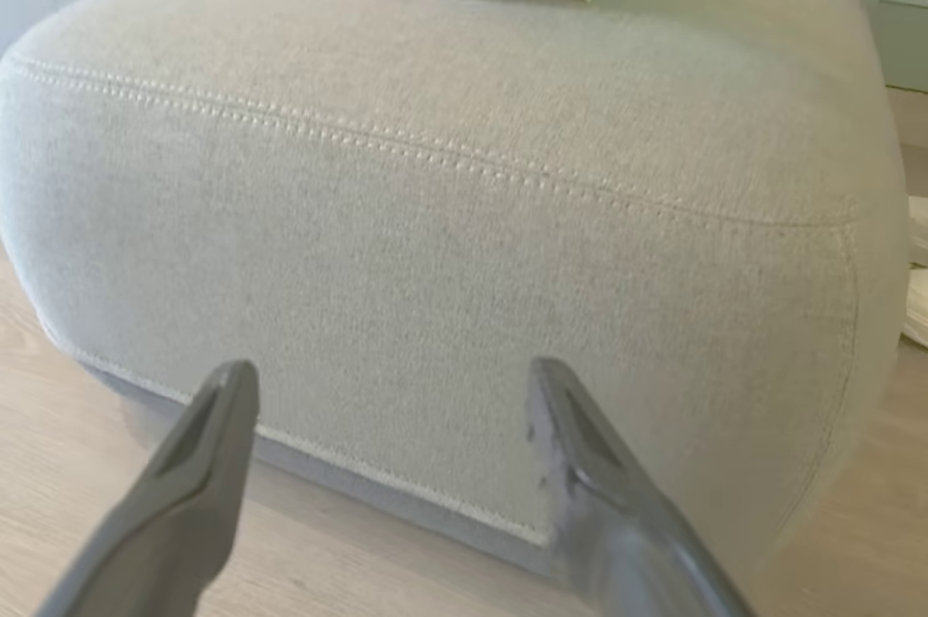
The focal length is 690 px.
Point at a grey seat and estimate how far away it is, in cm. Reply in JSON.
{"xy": [429, 205], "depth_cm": 32.9}
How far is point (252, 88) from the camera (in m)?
0.366
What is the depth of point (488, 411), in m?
0.364
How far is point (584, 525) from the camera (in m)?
0.083
